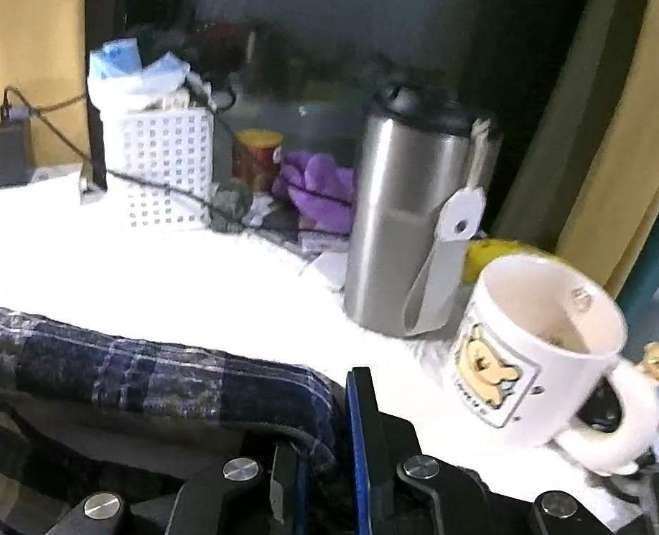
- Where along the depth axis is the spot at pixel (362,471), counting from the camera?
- About 7.7 cm
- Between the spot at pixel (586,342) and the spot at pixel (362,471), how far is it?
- About 23.9 cm
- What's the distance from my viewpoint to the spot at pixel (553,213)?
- About 56.4 cm
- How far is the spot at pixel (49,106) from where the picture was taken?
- About 36.4 cm
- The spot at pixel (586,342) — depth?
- About 25.2 cm
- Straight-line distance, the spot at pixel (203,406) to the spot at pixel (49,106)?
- About 42.4 cm
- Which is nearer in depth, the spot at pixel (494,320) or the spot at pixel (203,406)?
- The spot at pixel (203,406)
